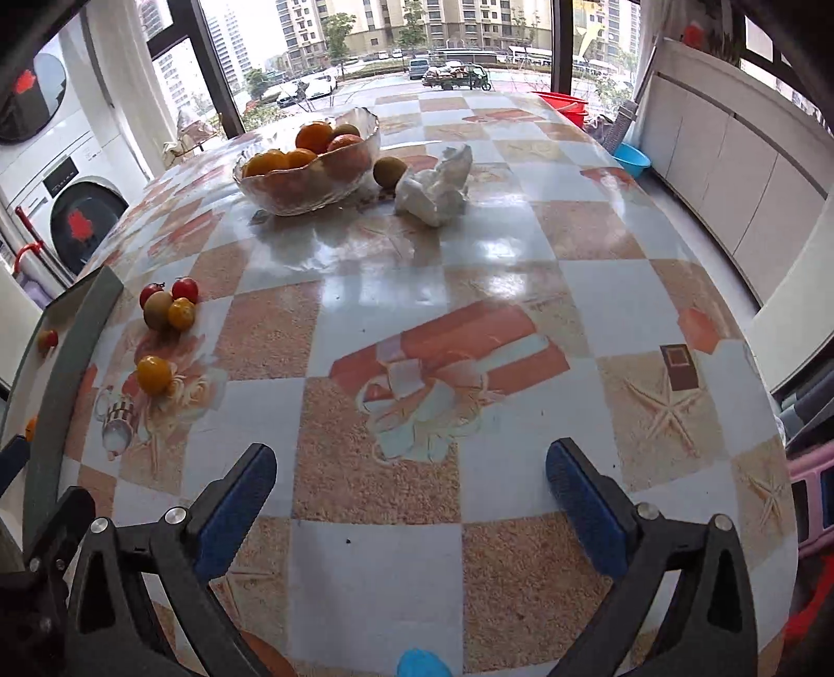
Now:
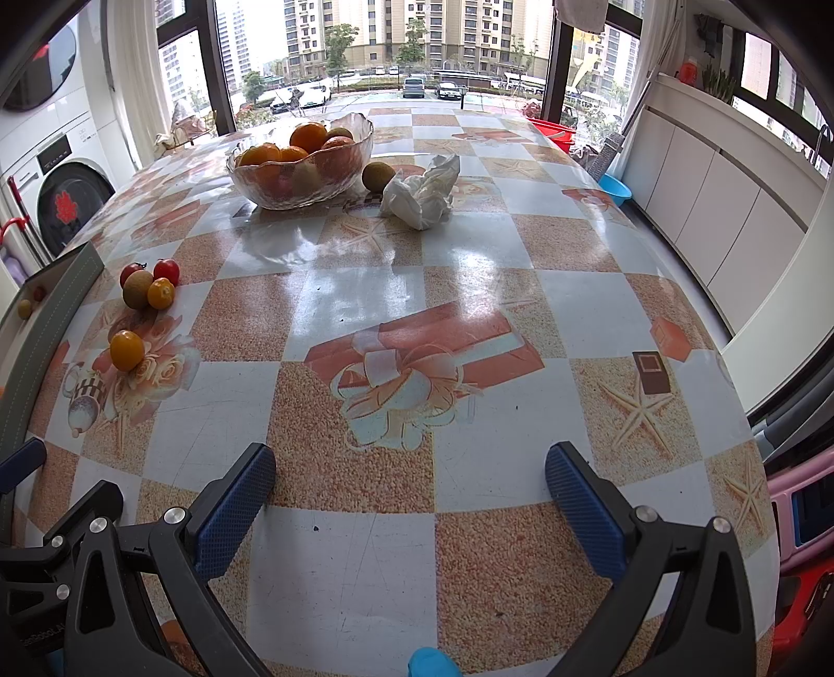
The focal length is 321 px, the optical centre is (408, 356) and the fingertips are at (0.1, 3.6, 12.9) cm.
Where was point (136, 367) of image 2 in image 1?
[165, 389]
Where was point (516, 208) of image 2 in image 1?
[534, 194]
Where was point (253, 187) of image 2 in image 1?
[262, 196]
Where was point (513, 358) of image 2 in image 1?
[538, 360]
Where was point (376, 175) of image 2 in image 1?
[387, 170]
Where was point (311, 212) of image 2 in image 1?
[325, 214]
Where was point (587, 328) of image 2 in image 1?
[612, 323]
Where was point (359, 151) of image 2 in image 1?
[367, 149]
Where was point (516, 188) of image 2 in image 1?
[532, 172]
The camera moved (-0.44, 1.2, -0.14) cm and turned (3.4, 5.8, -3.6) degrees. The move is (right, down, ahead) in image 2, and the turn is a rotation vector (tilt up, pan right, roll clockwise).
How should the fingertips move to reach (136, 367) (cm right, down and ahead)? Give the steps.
Match in image 1: (165, 389)
Lens distortion: too large to triangulate
Estimated depth ~ 13.6 cm
Right of the camera ~ -15.7 cm
Down from the camera ~ 0.6 cm
Offset = (right, down, depth) - fingertips = (-15.7, 0.6, 13.6) - (0.1, 3.6, 12.9) = (-15.8, -3.0, 0.7) cm
If I closed now, would that point be between the fingertips? no
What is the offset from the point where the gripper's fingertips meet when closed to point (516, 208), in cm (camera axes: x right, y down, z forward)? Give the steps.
Match in image 1: (534, 194)
Lens distortion: too large to triangulate
Estimated depth ~ 21.3 cm
Right of the camera ~ 8.2 cm
Down from the camera ~ -11.1 cm
Offset = (right, down, depth) - fingertips = (8.2, -11.1, 21.3) - (0.1, 3.6, 12.9) = (8.1, -14.7, 8.4) cm
If I closed now, would that point be between the fingertips? no
